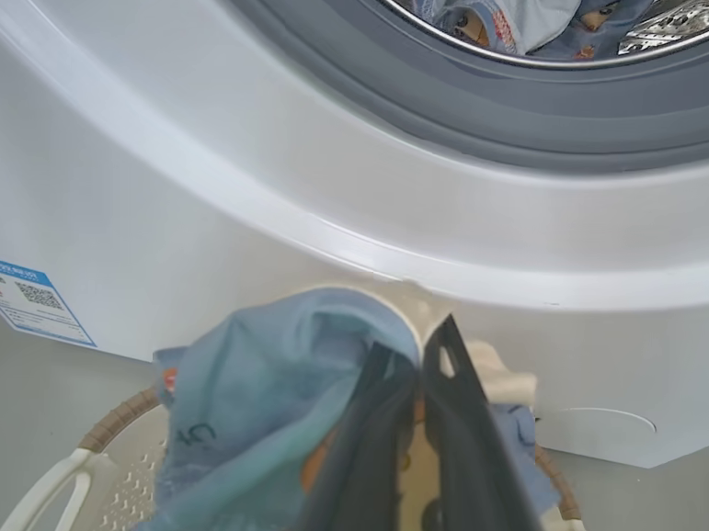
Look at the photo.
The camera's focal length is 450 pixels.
How far is the surface at (560, 250) from where the picture was taken, in mm?
=> 223mm
Answer this for the image: the surface at (32, 51) closer to the camera than the surface at (105, 463)? Reply YES or NO.
=> YES
Find the depth of the surface at (55, 351). Report lengths in mm.
=> 429mm
Depth-wise, which is further back, the surface at (234, 63) or the surface at (568, 266)?
=> the surface at (568, 266)
Between the surface at (234, 63) and the surface at (568, 266), what's the distance, in mm?
=> 186mm
Looking at this photo, what's the depth of the surface at (60, 436), in mm?
=> 400mm
Report the point-to-point distance between the surface at (105, 463) and the surface at (60, 436). Report lengths in mm.
=> 166mm
